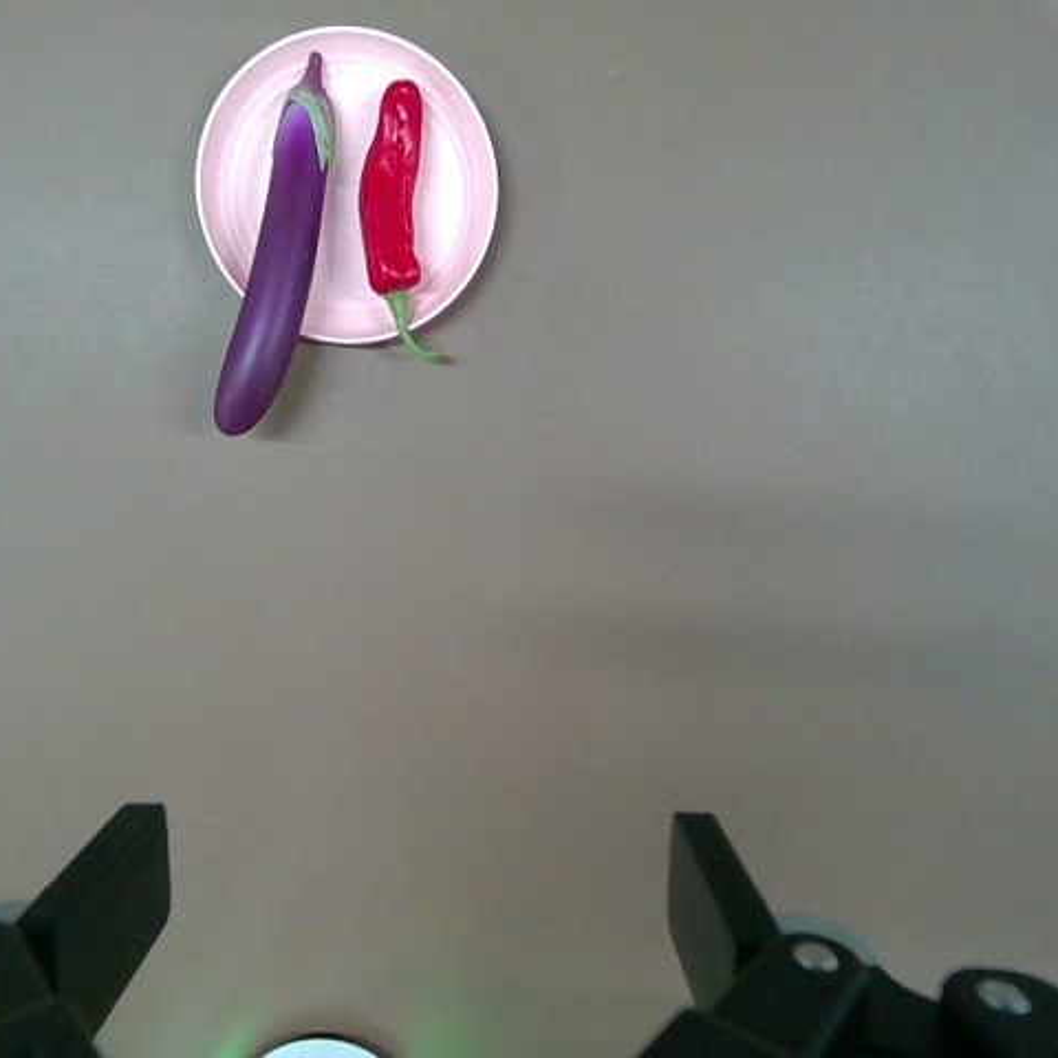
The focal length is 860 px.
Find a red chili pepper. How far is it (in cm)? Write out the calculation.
Pixel: (391, 164)
Edges: (387, 90), (402, 338)
Span in the image = √((402 - 387)² + (338 - 90)²) = 248 px
True span ≈ 15.7 cm
Depth = focal length · true span / span in the image = 860 · 15.7 / 248 = 54.4 cm
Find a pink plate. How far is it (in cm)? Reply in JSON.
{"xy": [455, 208], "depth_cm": 57.4}
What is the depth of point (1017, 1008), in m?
0.093
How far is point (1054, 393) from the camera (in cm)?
62.0
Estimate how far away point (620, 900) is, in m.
0.689
